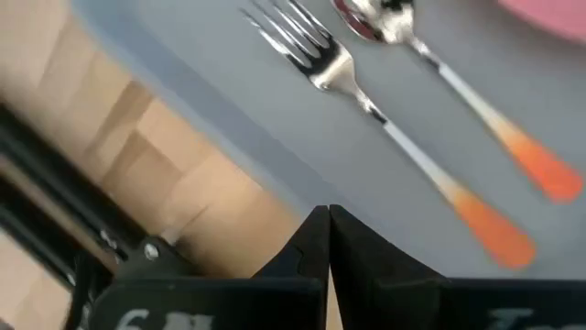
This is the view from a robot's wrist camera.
open gripper how much for the orange handle seen at column 507, row 243? Answer: 1.9 cm.
How far is the spoon seen at column 379, row 18 located from the orange handle seen at column 507, row 243? Answer: 14.7 cm.
From the image, estimate how long the orange handle seen at column 507, row 243 really is. Answer: 6.0 cm.
